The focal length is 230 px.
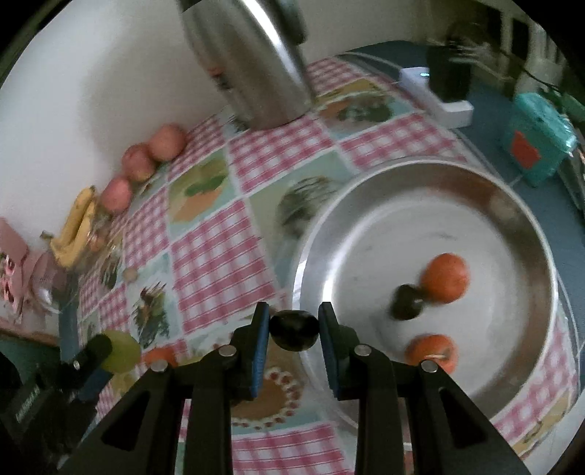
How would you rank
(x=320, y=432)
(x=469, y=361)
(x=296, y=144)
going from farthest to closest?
(x=296, y=144) → (x=320, y=432) → (x=469, y=361)

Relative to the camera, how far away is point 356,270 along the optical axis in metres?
0.184

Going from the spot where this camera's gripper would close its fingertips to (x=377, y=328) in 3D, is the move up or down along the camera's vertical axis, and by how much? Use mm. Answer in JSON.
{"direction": "down", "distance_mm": 26}

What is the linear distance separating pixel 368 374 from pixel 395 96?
32.8 centimetres

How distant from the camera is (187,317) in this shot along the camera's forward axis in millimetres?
230

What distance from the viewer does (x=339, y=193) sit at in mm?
177

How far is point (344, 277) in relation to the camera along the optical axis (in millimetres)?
185

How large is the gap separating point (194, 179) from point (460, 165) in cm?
33.3

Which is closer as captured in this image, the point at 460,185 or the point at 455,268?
the point at 455,268

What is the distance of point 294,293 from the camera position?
16.4cm

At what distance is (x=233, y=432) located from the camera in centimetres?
16.8

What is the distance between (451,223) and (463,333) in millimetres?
98

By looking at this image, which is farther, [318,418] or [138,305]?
[138,305]

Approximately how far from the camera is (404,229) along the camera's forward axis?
0.180 metres

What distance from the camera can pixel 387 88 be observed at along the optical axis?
0.790 ft

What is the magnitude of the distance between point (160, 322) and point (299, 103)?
344 millimetres

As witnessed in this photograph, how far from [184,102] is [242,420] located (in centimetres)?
50.3

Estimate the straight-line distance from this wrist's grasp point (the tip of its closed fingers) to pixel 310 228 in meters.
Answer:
0.073

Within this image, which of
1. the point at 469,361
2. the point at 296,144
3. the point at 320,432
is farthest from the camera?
the point at 296,144

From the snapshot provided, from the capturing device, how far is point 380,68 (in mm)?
263

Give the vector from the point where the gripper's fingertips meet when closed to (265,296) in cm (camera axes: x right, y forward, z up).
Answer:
(-2.5, 7.7, -0.6)

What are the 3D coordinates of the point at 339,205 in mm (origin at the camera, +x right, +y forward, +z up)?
(39, 176, 37)

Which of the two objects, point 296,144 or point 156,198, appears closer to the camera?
point 296,144

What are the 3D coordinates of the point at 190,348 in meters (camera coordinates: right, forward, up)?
(-0.113, 0.216, -0.109)

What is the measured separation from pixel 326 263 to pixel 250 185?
139 millimetres

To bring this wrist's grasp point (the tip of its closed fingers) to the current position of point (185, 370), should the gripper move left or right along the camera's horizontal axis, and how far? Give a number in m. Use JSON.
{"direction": "left", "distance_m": 0.042}

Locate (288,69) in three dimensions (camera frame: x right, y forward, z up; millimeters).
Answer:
(-4, 214, 227)
